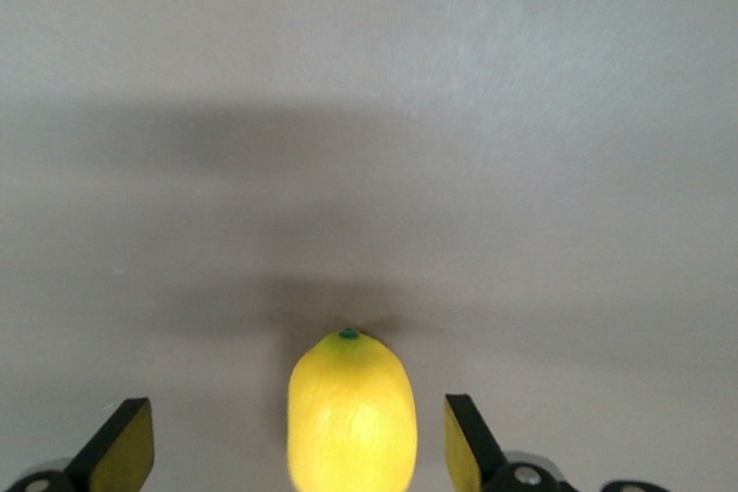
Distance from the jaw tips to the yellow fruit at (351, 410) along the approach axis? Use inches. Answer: 1.3 inches
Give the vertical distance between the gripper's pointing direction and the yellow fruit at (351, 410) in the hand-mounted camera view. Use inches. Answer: Down 0.8 inches
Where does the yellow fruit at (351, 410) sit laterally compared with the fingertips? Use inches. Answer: Right 0.8 inches
